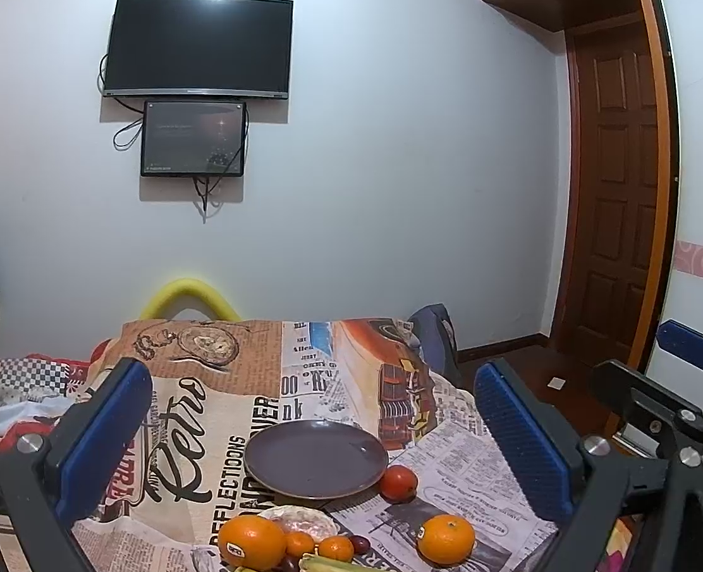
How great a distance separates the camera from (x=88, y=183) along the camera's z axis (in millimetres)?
1197

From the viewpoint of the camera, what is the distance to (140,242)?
1.338 metres

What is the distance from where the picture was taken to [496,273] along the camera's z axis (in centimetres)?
206.2

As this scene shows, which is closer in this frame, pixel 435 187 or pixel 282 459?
pixel 282 459

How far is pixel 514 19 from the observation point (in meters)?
1.734

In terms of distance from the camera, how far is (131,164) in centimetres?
124.9

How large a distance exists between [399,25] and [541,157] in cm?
112.7

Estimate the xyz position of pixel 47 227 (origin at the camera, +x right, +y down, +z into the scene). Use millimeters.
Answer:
(-1179, -202, 1163)

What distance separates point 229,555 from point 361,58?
67.87 inches

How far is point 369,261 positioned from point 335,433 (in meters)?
1.220

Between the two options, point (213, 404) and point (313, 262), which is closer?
point (213, 404)

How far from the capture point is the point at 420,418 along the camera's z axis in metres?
0.615

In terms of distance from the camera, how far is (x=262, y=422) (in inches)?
23.01

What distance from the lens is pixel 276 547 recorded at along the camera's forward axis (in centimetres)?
30.8

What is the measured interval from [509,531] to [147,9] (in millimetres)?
1765

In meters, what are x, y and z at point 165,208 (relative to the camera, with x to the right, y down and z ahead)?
(-0.709, -0.289, 1.345)

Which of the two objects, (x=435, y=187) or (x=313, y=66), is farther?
(x=435, y=187)
